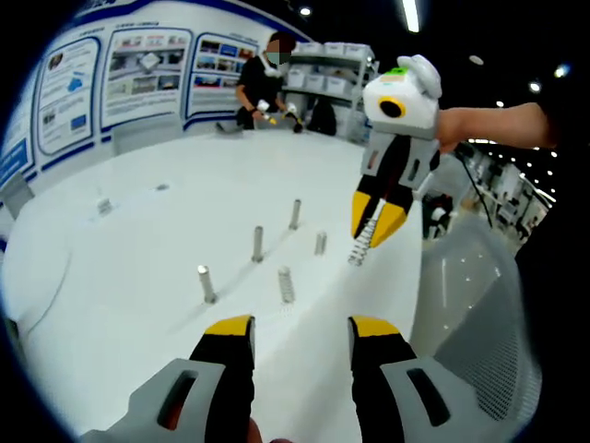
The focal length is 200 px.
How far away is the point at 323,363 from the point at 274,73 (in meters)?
1.717

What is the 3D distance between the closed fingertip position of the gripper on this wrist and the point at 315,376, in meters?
0.110

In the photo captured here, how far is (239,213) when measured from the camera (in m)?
0.381

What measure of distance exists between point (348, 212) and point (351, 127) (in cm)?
225.3

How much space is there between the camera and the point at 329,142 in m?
1.359

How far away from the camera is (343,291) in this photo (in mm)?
268

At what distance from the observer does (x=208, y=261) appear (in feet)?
0.868

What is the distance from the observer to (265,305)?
227 millimetres

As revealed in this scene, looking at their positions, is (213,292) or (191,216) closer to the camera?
(213,292)

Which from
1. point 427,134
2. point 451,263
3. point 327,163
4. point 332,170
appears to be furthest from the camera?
point 327,163

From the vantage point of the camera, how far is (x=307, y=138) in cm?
131.7

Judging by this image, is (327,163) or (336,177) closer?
(336,177)

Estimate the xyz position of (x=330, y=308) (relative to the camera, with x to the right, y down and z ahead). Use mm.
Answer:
(42, 108, 239)

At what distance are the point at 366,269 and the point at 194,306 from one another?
0.881ft

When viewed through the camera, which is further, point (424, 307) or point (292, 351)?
point (424, 307)

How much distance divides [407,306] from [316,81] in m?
2.807

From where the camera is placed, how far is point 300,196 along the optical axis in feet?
1.627

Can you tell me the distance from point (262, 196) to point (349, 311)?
32.6 centimetres

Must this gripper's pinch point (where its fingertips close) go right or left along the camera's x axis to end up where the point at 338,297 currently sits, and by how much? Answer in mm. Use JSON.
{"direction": "right", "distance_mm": 53}

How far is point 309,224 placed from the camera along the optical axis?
0.394m

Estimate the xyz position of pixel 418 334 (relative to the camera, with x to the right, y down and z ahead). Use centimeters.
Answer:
(18.2, 16.4, 22.3)

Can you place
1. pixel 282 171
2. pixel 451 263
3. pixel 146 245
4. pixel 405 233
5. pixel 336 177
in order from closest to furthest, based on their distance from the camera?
1. pixel 146 245
2. pixel 451 263
3. pixel 405 233
4. pixel 282 171
5. pixel 336 177

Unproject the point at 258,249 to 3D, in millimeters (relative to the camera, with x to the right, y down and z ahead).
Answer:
(-56, 33, 272)

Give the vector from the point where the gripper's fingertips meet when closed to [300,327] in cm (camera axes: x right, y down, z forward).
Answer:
(-0.1, 6.1, 9.5)

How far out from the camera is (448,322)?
233mm

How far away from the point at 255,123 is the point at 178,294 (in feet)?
4.754

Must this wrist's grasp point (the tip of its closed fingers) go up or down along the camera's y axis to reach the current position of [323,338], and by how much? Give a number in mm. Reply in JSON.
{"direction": "down", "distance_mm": 73}
